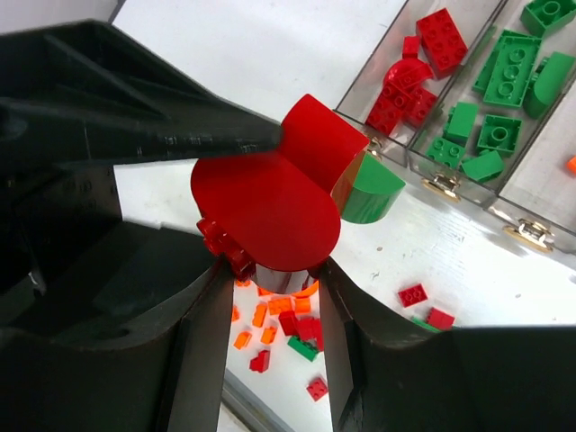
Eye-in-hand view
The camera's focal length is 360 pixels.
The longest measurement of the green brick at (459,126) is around 1.4 in.
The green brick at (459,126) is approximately 0.9 in in width.
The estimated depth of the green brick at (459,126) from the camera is 12.7 in.
